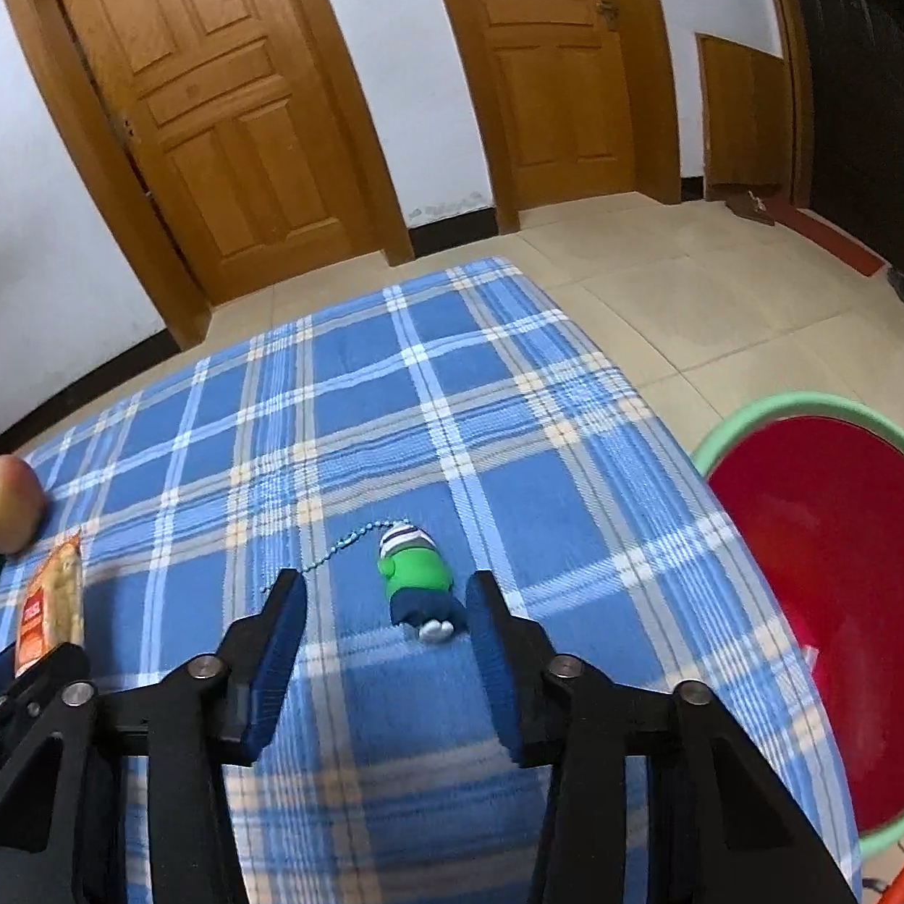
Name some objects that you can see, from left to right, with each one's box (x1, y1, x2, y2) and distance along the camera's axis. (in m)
- snack packet: [14, 533, 83, 677], 0.143 m
- green plush toy: [378, 523, 467, 643], 0.139 m

